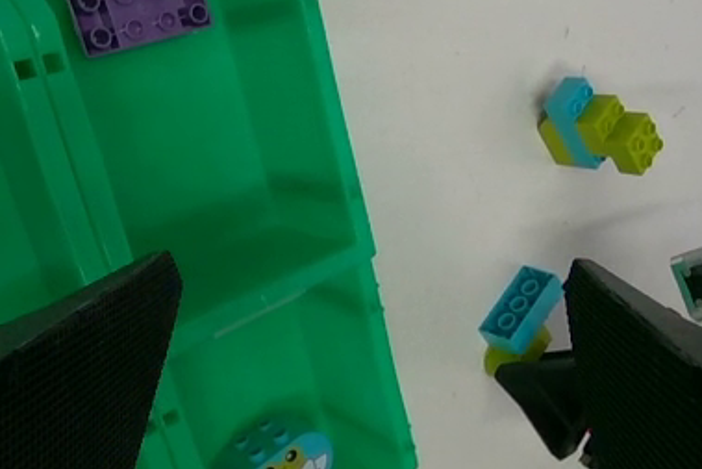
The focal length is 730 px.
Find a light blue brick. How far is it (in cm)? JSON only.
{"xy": [534, 291], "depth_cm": 53.1}
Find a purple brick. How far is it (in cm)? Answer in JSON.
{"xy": [160, 4], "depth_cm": 33.7}
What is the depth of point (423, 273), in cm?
49.2
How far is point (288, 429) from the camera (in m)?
0.410
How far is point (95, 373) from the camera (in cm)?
11.0
